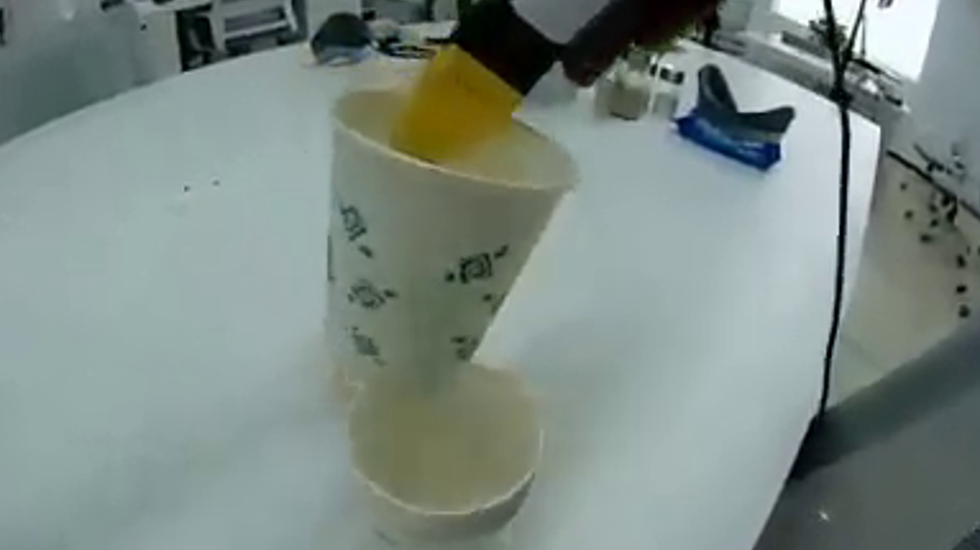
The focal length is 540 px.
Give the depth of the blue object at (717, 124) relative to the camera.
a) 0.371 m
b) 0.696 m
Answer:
b
